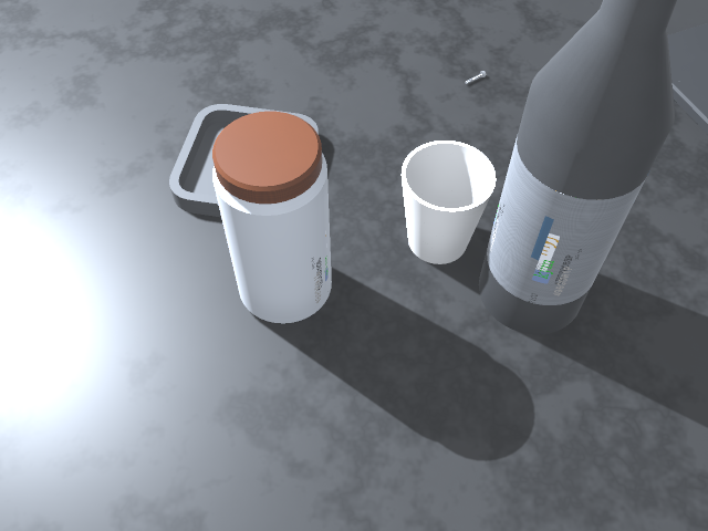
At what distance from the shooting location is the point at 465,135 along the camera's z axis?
24.79 inches

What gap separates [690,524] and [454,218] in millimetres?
240

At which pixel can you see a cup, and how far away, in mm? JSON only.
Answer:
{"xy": [445, 186], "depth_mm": 550}

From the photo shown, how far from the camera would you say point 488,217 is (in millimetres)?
579

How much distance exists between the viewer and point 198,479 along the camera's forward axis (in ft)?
1.506

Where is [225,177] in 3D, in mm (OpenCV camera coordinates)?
(-72, -49, 407)

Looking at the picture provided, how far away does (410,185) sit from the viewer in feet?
1.739

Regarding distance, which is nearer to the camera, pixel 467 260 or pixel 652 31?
pixel 652 31

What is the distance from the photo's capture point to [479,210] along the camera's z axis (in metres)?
0.499

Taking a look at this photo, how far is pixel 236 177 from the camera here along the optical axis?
1.328 ft

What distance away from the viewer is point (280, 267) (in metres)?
0.459

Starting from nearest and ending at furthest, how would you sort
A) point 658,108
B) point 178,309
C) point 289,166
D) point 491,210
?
point 658,108, point 289,166, point 178,309, point 491,210

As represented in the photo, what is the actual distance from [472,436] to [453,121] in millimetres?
289

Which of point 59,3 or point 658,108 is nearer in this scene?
point 658,108

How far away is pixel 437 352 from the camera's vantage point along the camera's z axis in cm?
51.1

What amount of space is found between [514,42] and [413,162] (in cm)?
25.6

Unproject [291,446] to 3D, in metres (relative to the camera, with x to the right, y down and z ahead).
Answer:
(-0.040, 0.117, 0.472)

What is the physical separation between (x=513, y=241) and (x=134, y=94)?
386 mm

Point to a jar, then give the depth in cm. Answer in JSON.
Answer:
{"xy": [274, 214], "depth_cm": 41.5}
